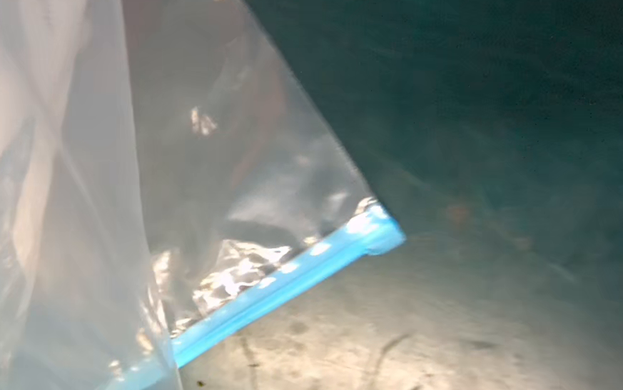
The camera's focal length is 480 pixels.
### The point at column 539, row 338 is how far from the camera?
7.0 in

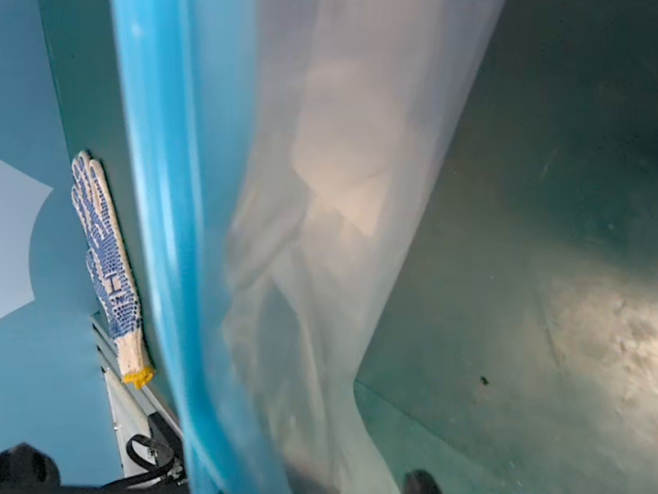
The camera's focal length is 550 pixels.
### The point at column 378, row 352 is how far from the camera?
9.0 in

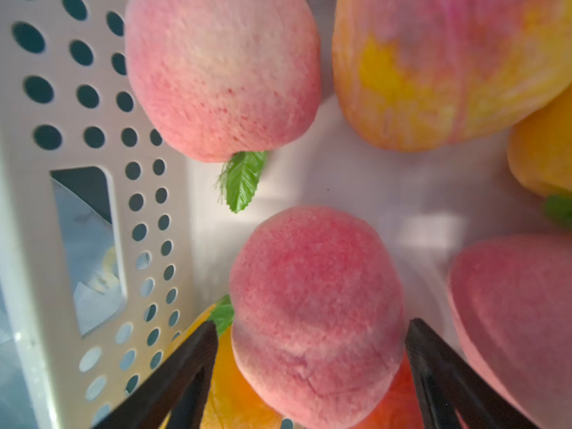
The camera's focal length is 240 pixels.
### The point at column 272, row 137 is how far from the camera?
3.4 in

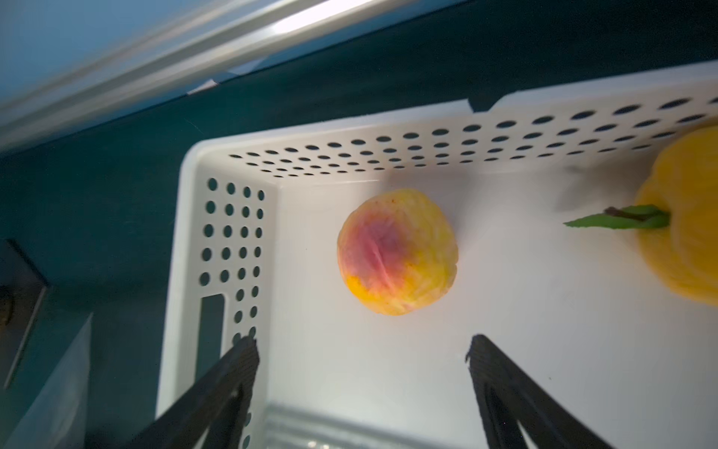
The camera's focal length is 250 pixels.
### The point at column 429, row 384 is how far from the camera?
6.9 in

